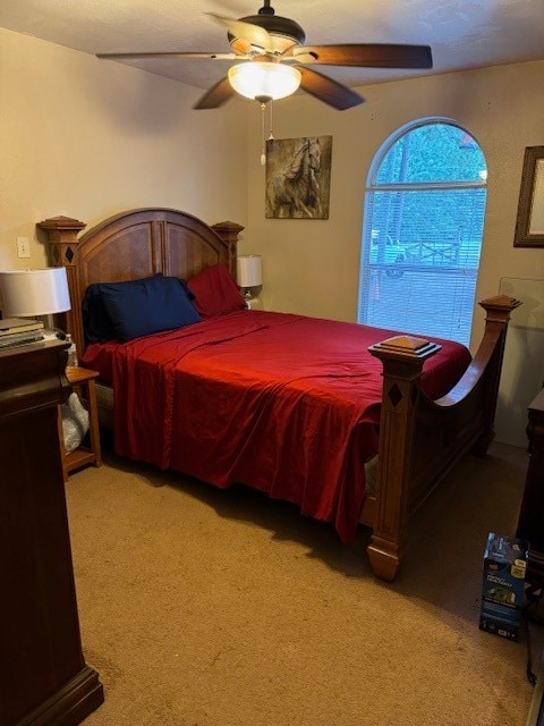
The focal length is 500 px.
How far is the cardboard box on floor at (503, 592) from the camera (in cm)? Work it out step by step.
Endpoints: (507, 536), (500, 636)
Physical size ≈ 36.1 cm
Apparent size = √((507 − 500)² + (636 − 536)²) = 100 px
Depth = focal length × physical size / apparent size = 500 × 36.1 / 100 = 180.5 cm
